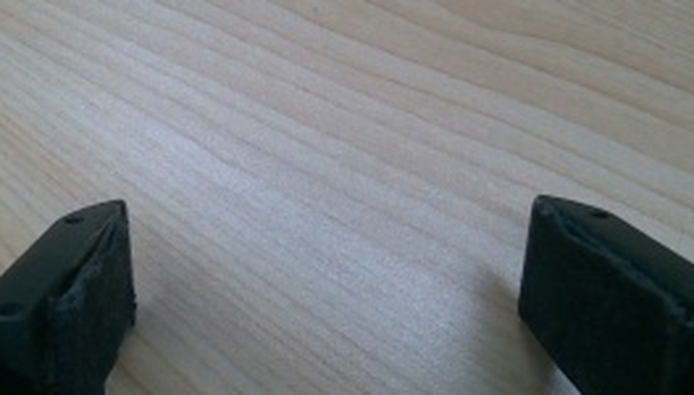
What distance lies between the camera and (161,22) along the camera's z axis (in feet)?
0.444

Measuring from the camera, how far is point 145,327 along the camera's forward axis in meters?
0.104

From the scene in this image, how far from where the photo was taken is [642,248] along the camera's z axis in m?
0.077

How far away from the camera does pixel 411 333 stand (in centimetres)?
10.8

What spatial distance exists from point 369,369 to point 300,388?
13mm

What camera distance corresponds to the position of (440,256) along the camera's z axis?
11.5 cm

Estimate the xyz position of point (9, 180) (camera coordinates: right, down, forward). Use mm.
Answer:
(-71, -4, 113)

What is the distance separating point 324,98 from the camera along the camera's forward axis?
0.422 feet

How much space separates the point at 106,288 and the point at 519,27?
0.376 feet

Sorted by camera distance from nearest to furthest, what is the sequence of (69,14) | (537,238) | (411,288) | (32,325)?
(32,325) → (537,238) → (411,288) → (69,14)

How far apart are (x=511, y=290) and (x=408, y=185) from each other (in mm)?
28

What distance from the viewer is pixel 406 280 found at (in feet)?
0.371

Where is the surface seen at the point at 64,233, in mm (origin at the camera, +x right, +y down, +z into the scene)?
(-40, 5, 76)

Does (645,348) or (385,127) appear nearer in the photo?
(645,348)

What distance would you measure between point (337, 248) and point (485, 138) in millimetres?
41

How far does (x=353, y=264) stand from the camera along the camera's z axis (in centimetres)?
11.3

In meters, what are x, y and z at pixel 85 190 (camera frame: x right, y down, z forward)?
(-0.055, -0.001, 0.115)

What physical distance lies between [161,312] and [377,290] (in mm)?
41

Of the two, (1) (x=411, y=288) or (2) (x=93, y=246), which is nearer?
(2) (x=93, y=246)

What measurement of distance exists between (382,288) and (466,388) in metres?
0.023

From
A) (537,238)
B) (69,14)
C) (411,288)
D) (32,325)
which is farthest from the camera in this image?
(69,14)

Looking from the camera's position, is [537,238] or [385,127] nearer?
[537,238]

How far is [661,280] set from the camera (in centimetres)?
7.0
